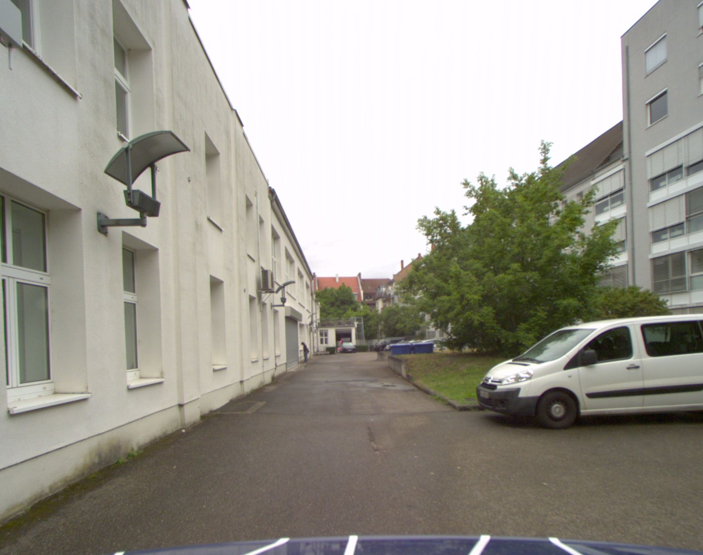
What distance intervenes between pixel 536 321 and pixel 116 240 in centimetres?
1303

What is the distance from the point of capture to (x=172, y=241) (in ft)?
24.5

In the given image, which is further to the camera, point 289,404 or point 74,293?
point 289,404

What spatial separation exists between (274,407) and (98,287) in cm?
616

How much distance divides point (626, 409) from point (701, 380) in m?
1.35

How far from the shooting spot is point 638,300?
19.1m

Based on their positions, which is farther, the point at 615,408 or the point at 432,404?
the point at 432,404

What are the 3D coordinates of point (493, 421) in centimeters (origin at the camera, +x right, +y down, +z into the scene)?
(294, 297, 770)

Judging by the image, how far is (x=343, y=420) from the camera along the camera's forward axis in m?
8.21

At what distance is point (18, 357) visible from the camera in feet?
14.9

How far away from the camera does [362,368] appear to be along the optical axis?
2334 centimetres

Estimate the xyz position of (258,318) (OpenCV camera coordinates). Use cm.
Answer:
(-351, 158, 1457)

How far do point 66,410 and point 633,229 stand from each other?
97.0 ft

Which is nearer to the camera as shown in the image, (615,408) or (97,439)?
(97,439)

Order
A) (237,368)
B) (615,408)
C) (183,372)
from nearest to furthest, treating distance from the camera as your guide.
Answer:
1. (615,408)
2. (183,372)
3. (237,368)

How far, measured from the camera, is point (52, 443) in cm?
400

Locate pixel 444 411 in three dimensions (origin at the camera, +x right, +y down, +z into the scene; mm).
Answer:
(2220, 3213, 8995)

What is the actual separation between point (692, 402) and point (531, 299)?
8.44m

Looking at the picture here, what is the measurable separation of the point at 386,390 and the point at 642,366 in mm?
8237

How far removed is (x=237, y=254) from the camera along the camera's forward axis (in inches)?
473

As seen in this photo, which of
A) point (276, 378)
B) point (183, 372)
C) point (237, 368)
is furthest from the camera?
point (276, 378)

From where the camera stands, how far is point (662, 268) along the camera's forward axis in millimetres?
22710

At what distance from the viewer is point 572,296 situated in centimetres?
1404
